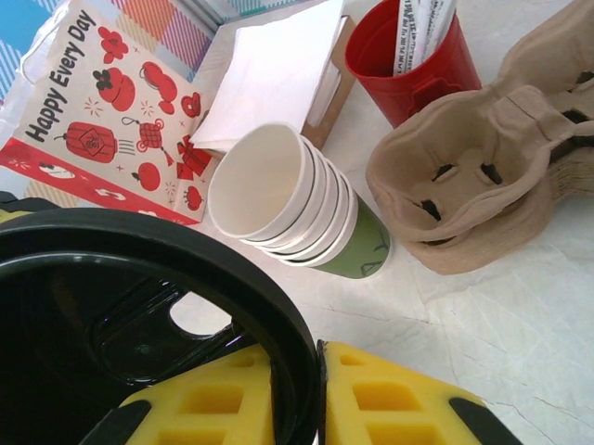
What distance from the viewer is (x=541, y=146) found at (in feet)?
0.68

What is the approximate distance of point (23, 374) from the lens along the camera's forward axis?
0.09 m

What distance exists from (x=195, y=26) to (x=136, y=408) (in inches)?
36.14

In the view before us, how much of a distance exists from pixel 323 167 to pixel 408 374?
0.19 meters

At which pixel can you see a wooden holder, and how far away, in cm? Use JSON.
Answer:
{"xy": [342, 89], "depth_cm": 46.0}

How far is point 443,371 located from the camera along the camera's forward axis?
0.29m

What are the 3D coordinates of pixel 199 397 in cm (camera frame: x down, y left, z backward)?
(3.4, 1.8, -7.0)

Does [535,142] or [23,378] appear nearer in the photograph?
[23,378]

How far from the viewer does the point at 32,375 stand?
0.295 feet

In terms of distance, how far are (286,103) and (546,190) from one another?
0.30m

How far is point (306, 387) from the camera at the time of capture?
7.8 centimetres

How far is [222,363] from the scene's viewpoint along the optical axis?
3.04 inches

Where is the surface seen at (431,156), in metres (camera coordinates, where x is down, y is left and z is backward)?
(-0.051, -0.105, -0.276)

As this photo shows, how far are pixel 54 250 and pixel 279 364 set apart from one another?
0.154 feet

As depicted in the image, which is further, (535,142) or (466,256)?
(466,256)

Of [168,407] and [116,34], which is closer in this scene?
[168,407]

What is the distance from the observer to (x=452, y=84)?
0.962 ft

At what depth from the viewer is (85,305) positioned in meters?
0.09
